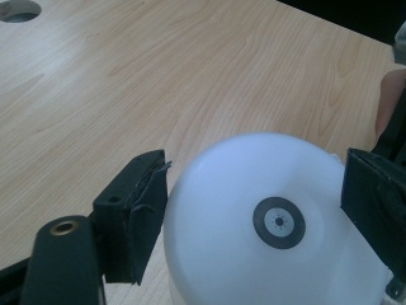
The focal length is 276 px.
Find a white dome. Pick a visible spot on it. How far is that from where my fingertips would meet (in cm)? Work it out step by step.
Where the fingertips would meet: at (249, 171), depth ≈ 11.4 cm
White dome: at (261, 222), depth ≈ 9.8 cm
Ahead = object depth - fingertip depth = 9.8 - 11.4 = -1.6 cm
Right of the fingertips ≈ 0.3 cm
Down from the fingertips ≈ 1.8 cm
Distance = √(ahead² + right² + down²) = √((-1.6)² + 0.3² + 1.8²) = 2.4 cm
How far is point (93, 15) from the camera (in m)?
0.341
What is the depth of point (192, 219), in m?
0.097
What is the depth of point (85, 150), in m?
0.237
